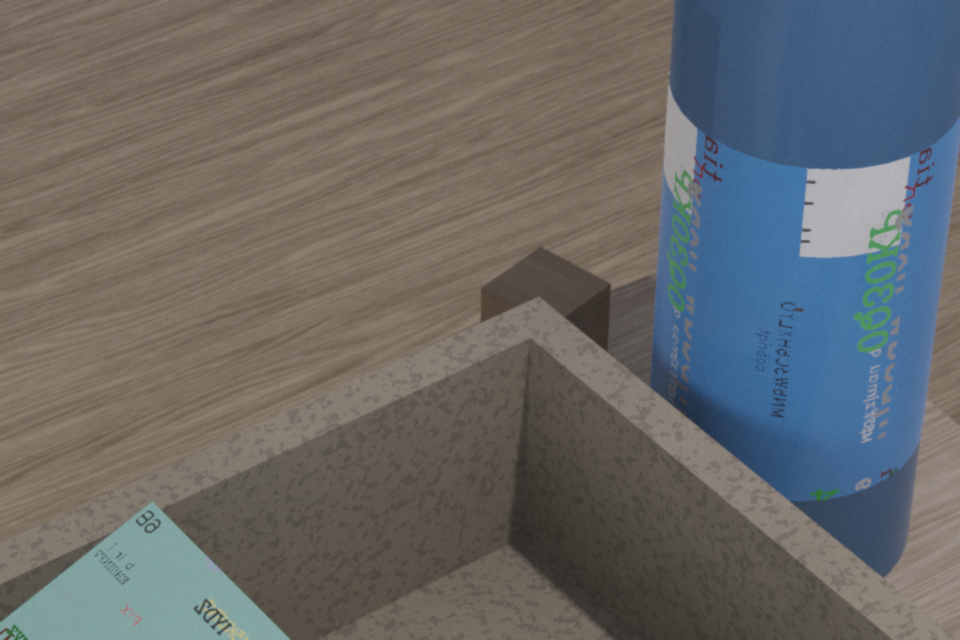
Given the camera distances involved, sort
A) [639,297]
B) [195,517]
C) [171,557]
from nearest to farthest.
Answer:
[171,557], [195,517], [639,297]

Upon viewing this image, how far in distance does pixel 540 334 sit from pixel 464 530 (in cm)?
6.3

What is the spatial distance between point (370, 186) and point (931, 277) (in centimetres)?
135.2

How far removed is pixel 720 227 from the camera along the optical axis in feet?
2.72

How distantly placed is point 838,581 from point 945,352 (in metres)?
1.27

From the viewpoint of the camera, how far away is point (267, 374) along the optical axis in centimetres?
203.1

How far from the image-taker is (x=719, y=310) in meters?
0.85

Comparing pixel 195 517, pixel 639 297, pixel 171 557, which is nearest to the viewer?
pixel 171 557

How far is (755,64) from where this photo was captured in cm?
79.5

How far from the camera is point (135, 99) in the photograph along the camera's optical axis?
2264 mm

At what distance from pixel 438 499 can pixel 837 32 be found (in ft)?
0.60

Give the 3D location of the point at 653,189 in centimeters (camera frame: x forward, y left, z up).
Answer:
(219.0, -11.7, 8.8)

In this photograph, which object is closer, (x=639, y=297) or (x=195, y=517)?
(x=195, y=517)

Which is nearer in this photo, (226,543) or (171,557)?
(171,557)

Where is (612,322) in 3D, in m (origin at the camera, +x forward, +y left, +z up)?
(1.000, -0.041, -0.001)

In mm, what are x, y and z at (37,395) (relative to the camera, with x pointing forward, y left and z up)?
(2012, 273, -47)

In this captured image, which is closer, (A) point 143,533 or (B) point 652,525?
(A) point 143,533

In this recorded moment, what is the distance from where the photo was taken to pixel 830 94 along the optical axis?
79.4 cm

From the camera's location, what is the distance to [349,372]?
2033mm

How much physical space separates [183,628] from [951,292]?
1399 mm

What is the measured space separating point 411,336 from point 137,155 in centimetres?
27.0

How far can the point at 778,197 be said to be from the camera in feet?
2.67

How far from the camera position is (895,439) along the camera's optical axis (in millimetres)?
877
